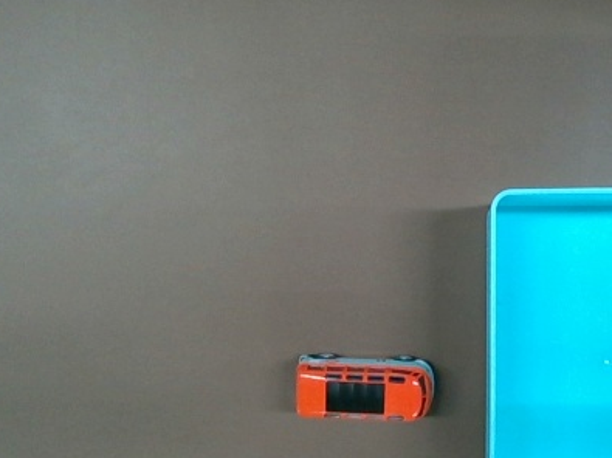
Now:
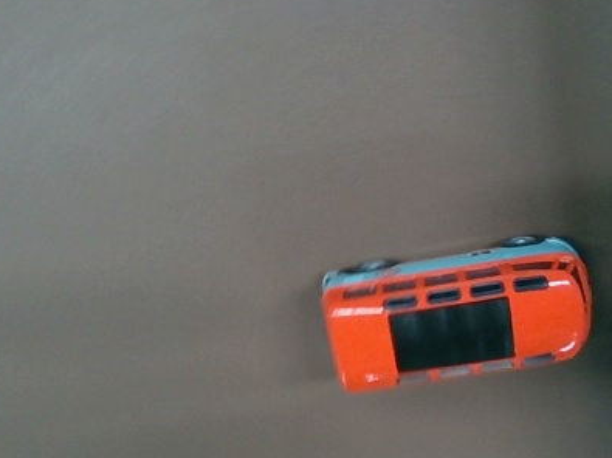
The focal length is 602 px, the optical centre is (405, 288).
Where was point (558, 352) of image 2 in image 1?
[406, 416]
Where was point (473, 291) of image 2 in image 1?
[369, 378]
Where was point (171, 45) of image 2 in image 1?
[251, 229]
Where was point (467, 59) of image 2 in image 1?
[393, 264]
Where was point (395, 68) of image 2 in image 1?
[357, 262]
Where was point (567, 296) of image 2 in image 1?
[414, 389]
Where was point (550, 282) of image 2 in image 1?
[406, 381]
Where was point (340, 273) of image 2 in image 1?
[309, 356]
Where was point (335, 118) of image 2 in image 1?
[323, 279]
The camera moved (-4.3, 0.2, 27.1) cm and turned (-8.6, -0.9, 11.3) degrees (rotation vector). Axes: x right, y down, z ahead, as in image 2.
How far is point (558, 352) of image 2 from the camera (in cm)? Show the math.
In image 1: (406, 416)
Lens distortion: small
Without the rotation = (406, 416) rotated by (8.6, 0.9, -11.3) degrees = (431, 321)
Parallax in x = 431 - 558 = -127 px
Pixels from centre = 431 - 405 = 26 px
Depth = (focal length * move right - pixels from centre * move ahead) / parallax = (602 * (-4.3) - 26 * 27.1) / (-127) = (-2588.6 - 704.6) / (-127) = -3293.2 / (-127) = 25.9 cm
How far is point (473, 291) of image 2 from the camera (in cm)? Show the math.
In image 1: (369, 378)
Lens distortion: small
Without the rotation = (369, 378) rotated by (8.6, 0.9, -11.3) degrees = (388, 292)
Parallax in x = 388 - 473 = -85 px
Pixels from centre = 388 - 405 = -17 px
Depth = (focal length * move right - pixels from centre * move ahead) / parallax = (602 * (-4.3) - (-17) * 27.1) / (-85) = (-2588.6 - (-460.7)) / (-85) = -2127.9 / (-85) = 25.0 cm
